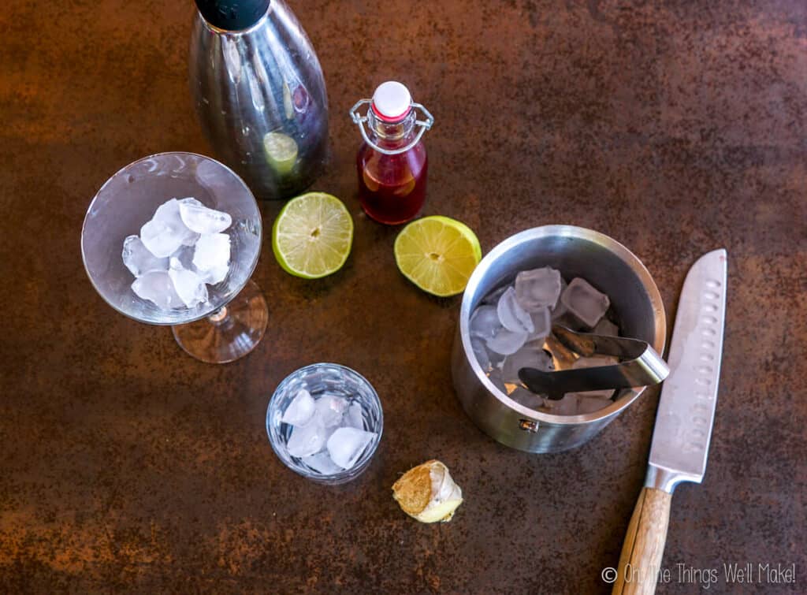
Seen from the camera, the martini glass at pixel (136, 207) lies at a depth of 79.7cm.
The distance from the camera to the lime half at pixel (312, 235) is 86.5cm.
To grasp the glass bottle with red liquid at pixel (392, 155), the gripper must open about 4.6cm.
